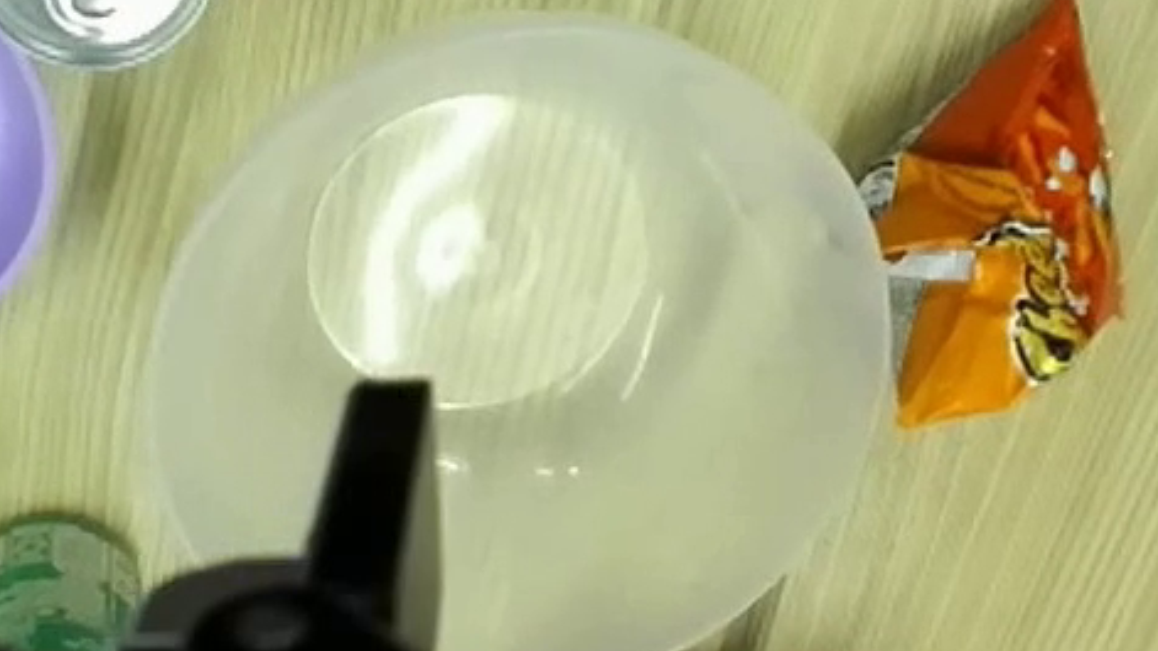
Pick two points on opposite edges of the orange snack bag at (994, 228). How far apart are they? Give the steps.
Real span ~ 9.8 cm
Edge pixels: (972, 76), (1020, 399)
Apparent span = sqrt((1020 - 972)**2 + (399 - 76)**2) = 327 px
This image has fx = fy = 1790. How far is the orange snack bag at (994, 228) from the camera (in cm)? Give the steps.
Depth = focal length * real span / apparent span = 1790 * 9.8 / 327 = 53.6 cm
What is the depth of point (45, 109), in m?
0.47
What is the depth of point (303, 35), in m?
0.51
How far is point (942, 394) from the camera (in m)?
0.54
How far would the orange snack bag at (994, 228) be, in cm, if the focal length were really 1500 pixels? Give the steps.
Depth = focal length * real span / apparent span = 1500 * 9.8 / 327 = 45.0 cm
